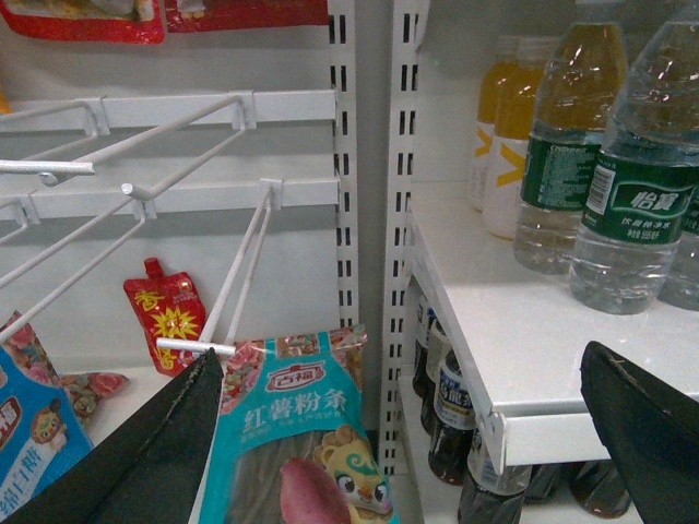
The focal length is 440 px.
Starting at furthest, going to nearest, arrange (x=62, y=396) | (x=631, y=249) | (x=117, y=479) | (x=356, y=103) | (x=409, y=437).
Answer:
(x=409, y=437), (x=356, y=103), (x=62, y=396), (x=631, y=249), (x=117, y=479)

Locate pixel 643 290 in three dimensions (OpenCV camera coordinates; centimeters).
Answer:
(21.3, 1.2, 32.8)

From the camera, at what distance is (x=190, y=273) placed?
1.896 feet

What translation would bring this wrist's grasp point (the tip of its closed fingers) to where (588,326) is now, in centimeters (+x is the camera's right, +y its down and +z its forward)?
(16.0, 1.6, 22.5)

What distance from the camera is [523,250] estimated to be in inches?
15.69

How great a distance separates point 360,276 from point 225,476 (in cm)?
30.7

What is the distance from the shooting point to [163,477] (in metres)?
0.074

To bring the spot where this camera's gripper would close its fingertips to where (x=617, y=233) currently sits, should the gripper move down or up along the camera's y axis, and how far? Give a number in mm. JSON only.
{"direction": "up", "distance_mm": 53}

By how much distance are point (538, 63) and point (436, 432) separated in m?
0.407

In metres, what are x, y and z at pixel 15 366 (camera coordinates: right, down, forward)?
(-0.287, 0.075, 0.360)

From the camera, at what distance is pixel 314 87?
481mm

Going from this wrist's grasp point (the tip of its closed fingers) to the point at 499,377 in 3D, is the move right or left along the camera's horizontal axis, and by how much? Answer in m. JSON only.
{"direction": "right", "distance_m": 0.080}

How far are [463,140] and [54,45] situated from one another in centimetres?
44.3

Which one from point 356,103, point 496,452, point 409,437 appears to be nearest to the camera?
point 496,452

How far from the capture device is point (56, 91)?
44.7 cm

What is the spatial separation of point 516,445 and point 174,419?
0.228 meters

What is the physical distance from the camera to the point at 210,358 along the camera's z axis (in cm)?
9.4

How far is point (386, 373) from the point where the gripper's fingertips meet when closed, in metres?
0.623

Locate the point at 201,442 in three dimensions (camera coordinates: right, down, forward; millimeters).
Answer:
(-32, 34, 88)

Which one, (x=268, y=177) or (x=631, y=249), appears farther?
(x=268, y=177)

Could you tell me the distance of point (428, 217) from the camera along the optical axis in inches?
20.01

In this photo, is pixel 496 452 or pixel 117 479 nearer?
pixel 117 479

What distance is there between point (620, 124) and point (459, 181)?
0.271m

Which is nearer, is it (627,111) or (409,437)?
(627,111)

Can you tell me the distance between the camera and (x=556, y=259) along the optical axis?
1.261 feet

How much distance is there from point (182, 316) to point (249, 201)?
0.661ft

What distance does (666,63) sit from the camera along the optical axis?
0.864 feet
